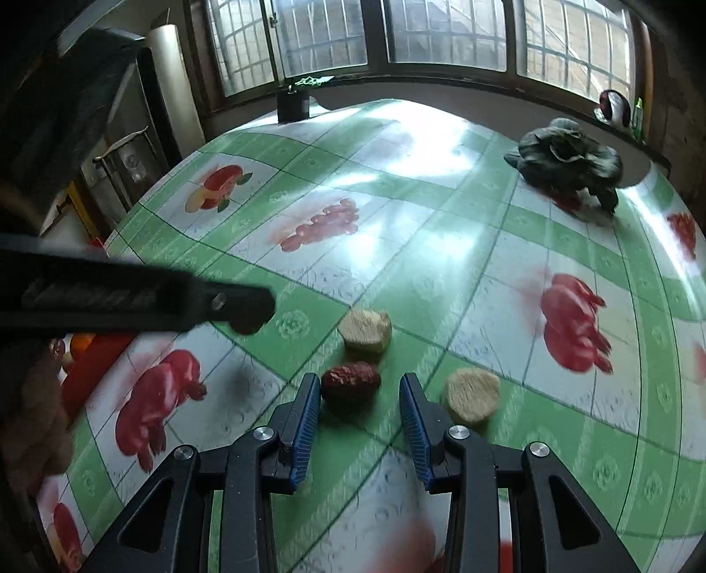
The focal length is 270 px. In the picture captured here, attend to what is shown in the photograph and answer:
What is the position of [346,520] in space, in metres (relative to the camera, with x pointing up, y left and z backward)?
(-0.088, 0.004, -0.091)

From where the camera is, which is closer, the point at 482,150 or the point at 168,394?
the point at 168,394

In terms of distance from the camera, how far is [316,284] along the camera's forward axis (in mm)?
182

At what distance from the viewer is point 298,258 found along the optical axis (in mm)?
202

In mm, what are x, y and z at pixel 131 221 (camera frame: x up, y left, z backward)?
(143, 348, -300)

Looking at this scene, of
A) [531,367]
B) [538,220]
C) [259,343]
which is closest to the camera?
[531,367]

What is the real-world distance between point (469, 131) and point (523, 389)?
417 millimetres

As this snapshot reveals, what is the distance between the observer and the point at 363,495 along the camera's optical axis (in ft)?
0.322

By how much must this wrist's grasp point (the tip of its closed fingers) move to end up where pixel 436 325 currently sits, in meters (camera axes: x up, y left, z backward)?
(0.030, -0.045, -0.021)

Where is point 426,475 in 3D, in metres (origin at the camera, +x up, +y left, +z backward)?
(-0.047, -0.021, -0.066)

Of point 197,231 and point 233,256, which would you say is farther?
point 197,231

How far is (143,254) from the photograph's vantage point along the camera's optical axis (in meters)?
0.259

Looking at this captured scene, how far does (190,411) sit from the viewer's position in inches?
5.09

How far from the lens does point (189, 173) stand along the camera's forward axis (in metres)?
0.322

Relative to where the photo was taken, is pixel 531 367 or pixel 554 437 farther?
pixel 531 367

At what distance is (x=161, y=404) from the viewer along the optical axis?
0.132m

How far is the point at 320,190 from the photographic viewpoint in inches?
10.90

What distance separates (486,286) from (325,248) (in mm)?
121

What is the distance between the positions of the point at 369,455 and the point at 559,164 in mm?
366

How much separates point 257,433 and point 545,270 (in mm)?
211

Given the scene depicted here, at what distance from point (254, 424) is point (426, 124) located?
44.8 centimetres

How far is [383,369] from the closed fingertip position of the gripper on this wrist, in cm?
1.7

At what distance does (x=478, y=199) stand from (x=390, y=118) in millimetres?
227

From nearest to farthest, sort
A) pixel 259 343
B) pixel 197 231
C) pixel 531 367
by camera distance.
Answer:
pixel 531 367 < pixel 259 343 < pixel 197 231

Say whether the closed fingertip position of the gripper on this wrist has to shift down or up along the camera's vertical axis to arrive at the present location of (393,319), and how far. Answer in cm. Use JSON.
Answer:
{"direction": "up", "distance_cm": 3.3}

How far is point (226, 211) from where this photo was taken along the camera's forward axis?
10.93 inches

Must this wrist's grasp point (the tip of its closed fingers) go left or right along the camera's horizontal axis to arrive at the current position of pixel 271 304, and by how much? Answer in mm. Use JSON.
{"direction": "left", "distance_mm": 43}
